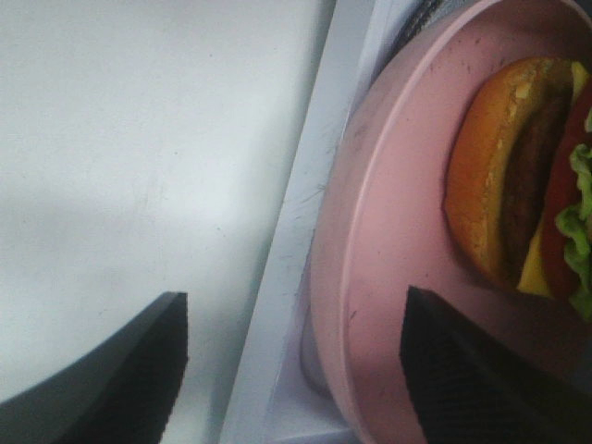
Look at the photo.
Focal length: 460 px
To center on the burger, the arm must translate right.
On the wrist cam picture, the burger is away from where the fingers aim, vertically, by 1.0 cm up.
The image puts the burger at a depth of 20.5 cm.
